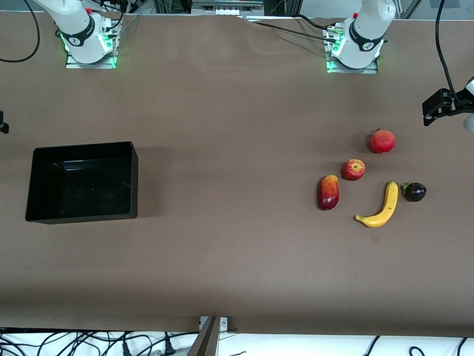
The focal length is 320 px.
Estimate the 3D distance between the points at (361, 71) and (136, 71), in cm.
87.7
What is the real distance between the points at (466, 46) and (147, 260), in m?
1.470
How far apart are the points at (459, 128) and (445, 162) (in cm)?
15.5
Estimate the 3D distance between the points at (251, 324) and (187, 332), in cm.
19.1
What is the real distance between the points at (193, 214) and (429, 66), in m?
1.081
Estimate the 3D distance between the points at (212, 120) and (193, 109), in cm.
8.3
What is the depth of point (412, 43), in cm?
129.0
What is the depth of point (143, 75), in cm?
124.6
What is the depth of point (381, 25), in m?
1.066
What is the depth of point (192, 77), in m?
1.235
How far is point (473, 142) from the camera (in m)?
1.158
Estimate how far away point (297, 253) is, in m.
1.029
